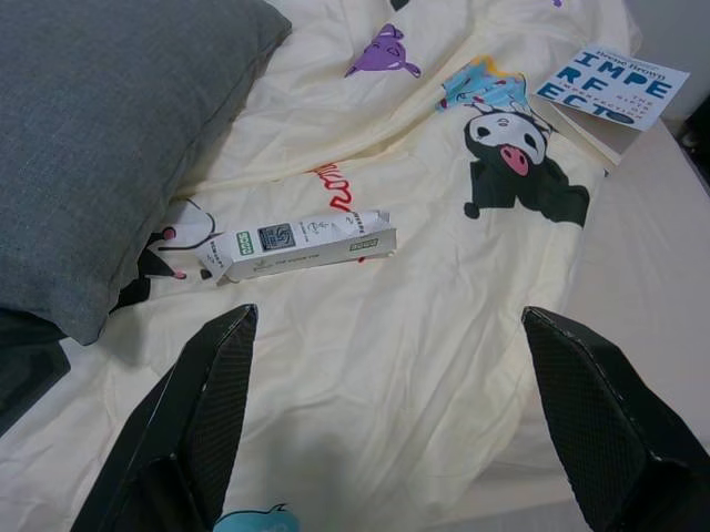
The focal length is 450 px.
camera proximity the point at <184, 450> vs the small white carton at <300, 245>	The point at <184, 450>
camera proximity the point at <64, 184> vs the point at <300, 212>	The point at <64, 184>
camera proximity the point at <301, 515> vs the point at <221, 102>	The point at <301, 515>
